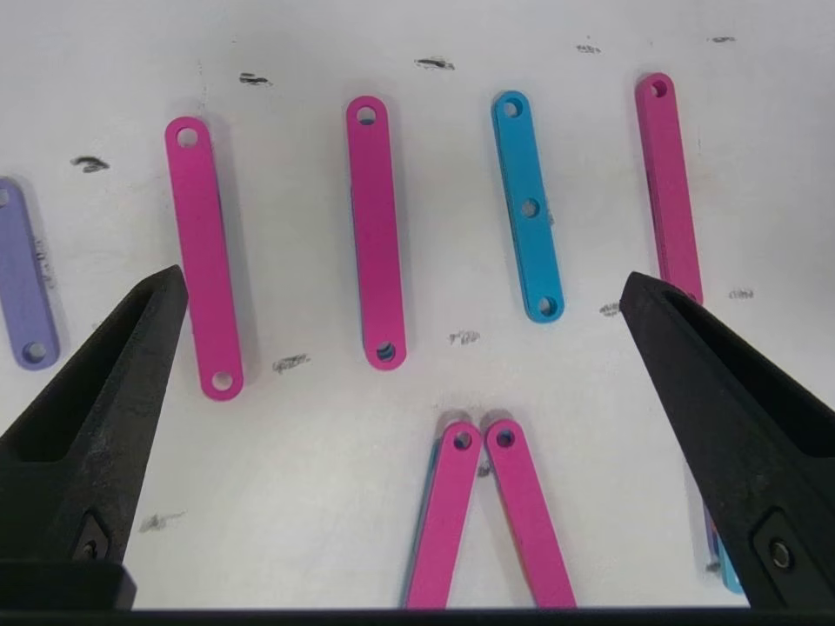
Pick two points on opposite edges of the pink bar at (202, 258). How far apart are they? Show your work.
Physical span ≈ 2.0 cm
Edges: (182, 261), (226, 255)
Span in the image = √((226 - 182)² + (261 - 255)²) = 44 px
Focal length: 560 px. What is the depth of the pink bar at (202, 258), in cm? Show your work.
Distance = focal length · physical span / span in the image = 560 · 2.0 / 44 = 25.5 cm
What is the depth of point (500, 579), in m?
0.296
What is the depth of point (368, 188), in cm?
26.8
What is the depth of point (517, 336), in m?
0.293
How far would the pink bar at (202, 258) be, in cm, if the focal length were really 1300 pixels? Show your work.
Distance = focal length · physical span / span in the image = 1300 · 2.0 / 44 = 59.1 cm
